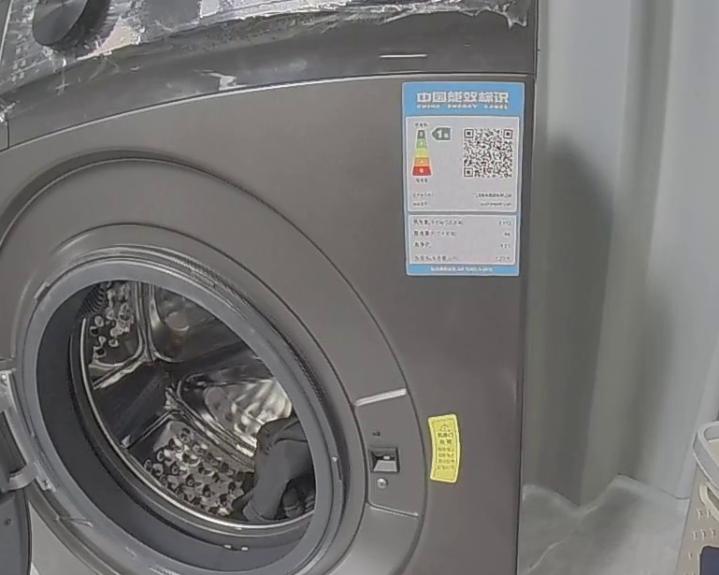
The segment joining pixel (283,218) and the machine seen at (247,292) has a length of 6.0 cm.
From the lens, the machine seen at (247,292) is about 33.9 cm away.
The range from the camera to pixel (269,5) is 27.0 cm.
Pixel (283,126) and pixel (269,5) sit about 6.9 cm from each other.
